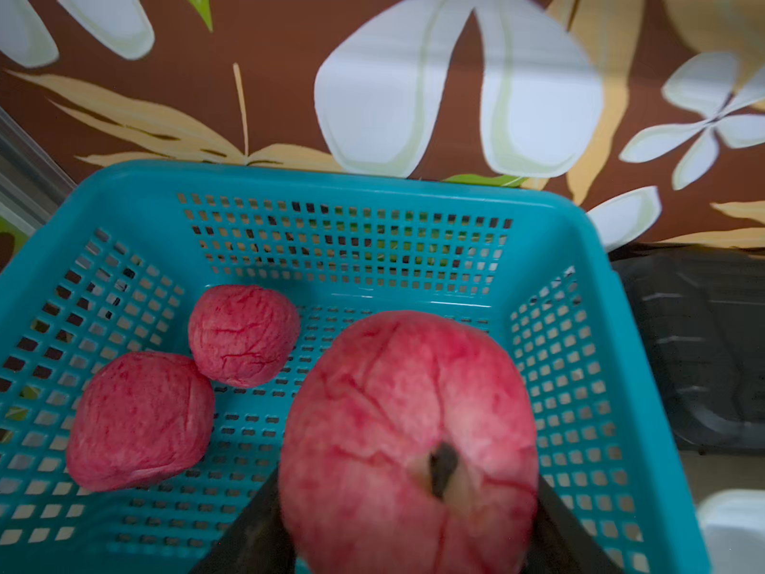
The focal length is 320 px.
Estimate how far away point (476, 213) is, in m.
0.233
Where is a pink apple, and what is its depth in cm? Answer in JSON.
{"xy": [144, 413], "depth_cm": 17.9}
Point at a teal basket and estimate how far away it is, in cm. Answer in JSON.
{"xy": [491, 258], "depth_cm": 26.2}
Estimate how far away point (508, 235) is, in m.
0.246
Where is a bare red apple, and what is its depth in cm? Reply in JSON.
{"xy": [409, 461], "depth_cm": 5.9}
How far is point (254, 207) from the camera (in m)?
0.239
